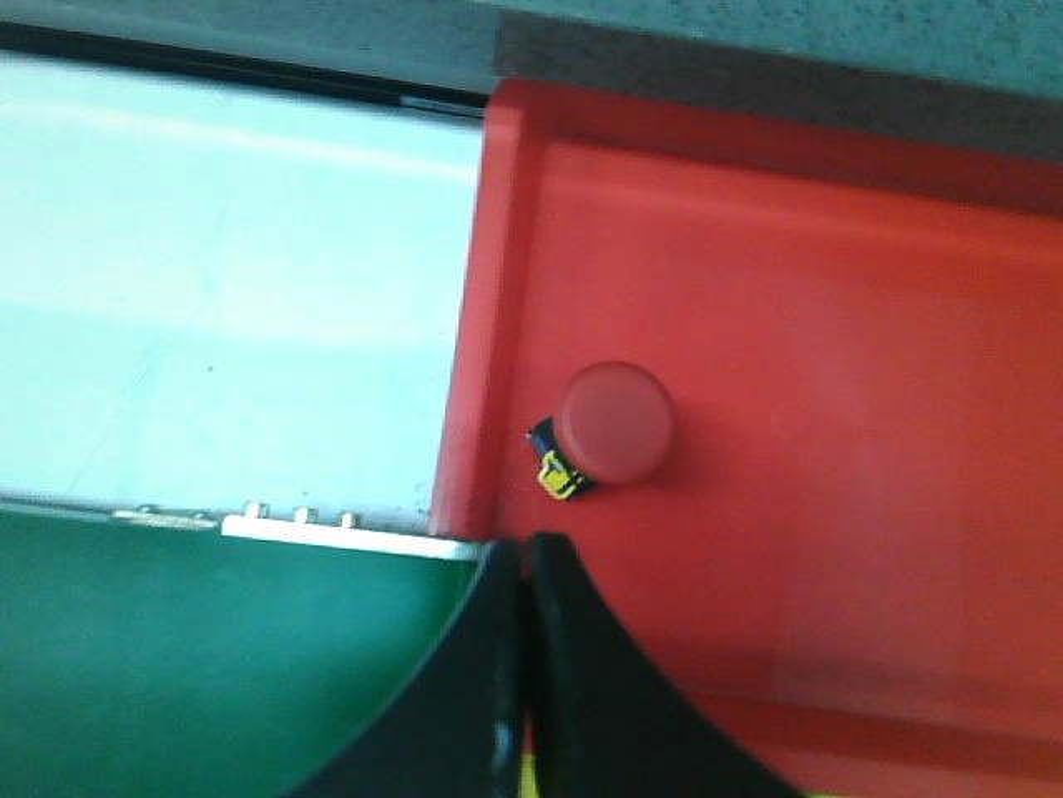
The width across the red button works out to 3.8 cm.
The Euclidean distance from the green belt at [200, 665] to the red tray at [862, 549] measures 24.2 cm.
